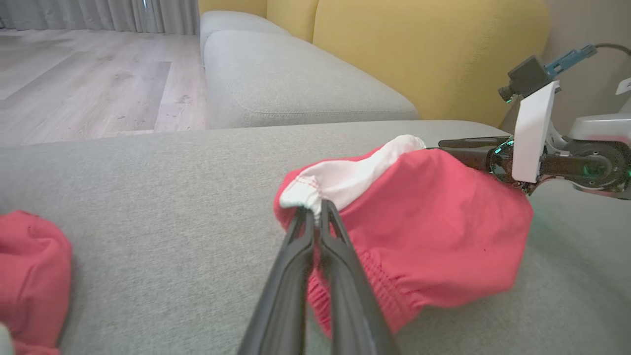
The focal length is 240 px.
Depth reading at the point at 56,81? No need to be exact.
Approx. 1299 millimetres
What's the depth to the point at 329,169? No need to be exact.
Approx. 130 millimetres
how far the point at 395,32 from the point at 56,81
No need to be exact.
Approx. 1828 millimetres
